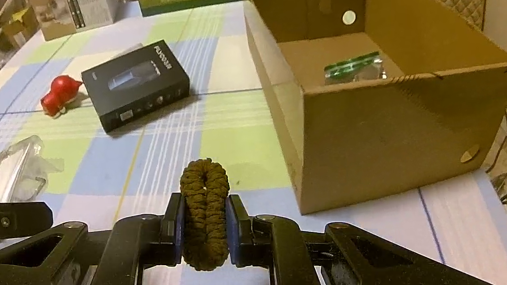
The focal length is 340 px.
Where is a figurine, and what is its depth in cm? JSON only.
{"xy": [64, 88], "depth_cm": 47.8}
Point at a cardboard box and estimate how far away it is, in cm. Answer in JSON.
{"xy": [354, 142], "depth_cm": 23.0}
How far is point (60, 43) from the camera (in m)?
0.705
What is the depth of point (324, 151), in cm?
23.5
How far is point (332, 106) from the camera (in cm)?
21.0
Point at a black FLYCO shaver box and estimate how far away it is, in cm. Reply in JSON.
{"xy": [139, 81], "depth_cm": 42.0}
